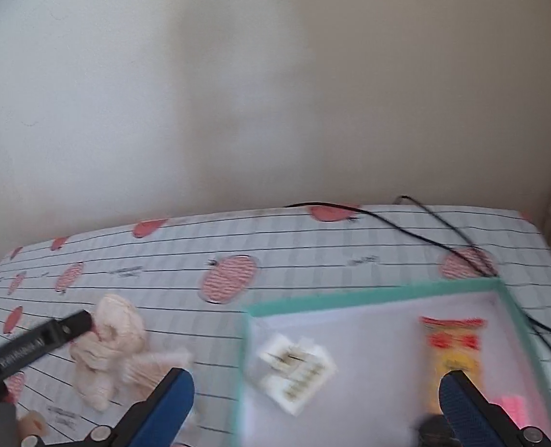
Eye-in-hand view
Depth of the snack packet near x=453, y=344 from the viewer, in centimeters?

About 17.1 centimeters.

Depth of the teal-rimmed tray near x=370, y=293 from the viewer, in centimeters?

It's about 22.7 centimeters away.

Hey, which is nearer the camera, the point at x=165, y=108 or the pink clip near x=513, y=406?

The pink clip near x=513, y=406, by the look of it.

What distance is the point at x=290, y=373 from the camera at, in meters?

0.170 meters or so.

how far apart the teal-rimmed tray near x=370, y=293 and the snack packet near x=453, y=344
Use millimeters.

That's roughly 79 millimeters.

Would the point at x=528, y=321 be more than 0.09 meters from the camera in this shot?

Yes.

